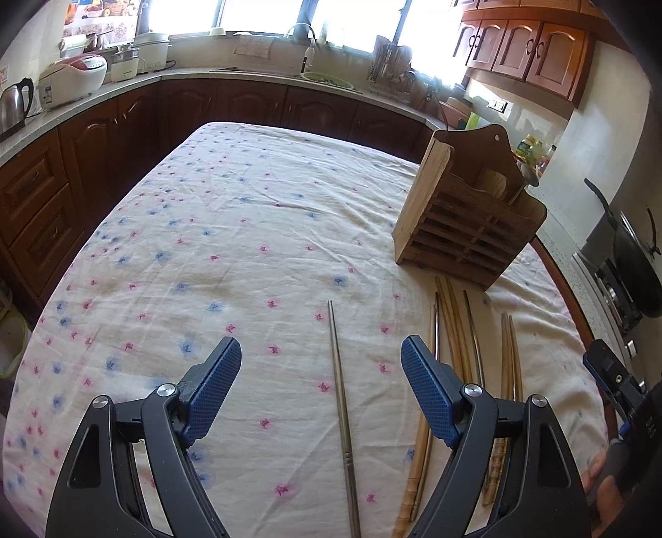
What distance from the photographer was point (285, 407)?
149 mm

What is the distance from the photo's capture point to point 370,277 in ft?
0.816

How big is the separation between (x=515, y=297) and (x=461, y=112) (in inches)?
61.51

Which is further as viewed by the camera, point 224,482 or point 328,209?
point 328,209

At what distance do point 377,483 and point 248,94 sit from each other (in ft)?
4.610

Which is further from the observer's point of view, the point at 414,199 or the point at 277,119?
the point at 277,119

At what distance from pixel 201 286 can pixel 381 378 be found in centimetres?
16.1

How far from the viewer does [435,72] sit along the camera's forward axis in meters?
1.314

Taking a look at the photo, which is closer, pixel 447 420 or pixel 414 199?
pixel 447 420

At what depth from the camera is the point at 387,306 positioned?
0.229m

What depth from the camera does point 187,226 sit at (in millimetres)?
235

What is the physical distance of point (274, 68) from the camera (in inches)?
50.28

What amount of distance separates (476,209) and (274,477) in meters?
0.278

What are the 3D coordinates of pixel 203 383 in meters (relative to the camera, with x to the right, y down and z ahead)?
(-0.040, 0.039, 0.077)

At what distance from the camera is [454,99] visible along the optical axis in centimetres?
124.5

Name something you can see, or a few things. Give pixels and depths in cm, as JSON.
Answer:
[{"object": "cloth", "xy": [215, 232], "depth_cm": 24.0}]

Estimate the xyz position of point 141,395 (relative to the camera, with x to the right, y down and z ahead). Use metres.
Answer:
(-0.117, 0.082, 0.124)

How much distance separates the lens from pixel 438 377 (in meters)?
0.081
